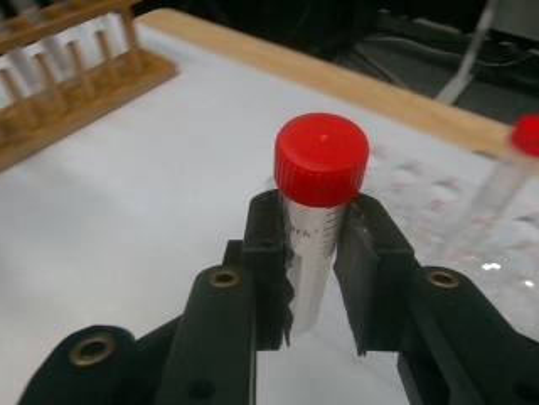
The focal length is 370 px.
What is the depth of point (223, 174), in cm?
32.4
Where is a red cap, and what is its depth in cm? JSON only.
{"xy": [322, 142], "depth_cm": 7.2}
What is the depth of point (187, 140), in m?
0.353
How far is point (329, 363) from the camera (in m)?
0.218
